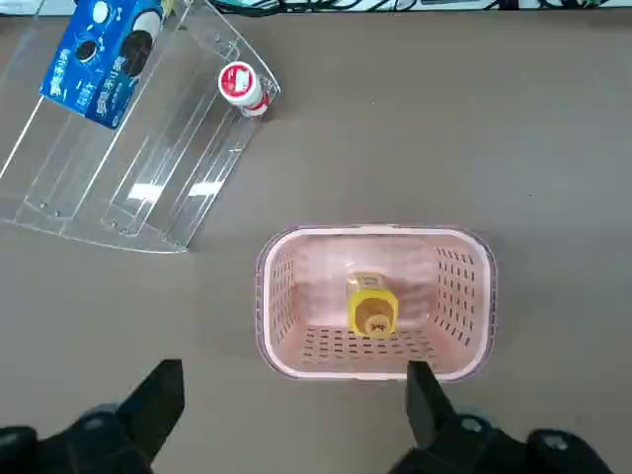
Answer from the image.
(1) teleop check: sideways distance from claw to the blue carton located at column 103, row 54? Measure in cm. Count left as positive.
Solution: 21.5
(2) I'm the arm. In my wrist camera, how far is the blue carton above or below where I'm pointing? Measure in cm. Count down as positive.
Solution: -21.1
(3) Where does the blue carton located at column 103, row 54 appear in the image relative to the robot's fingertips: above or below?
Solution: above
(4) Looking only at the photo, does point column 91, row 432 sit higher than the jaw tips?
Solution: no
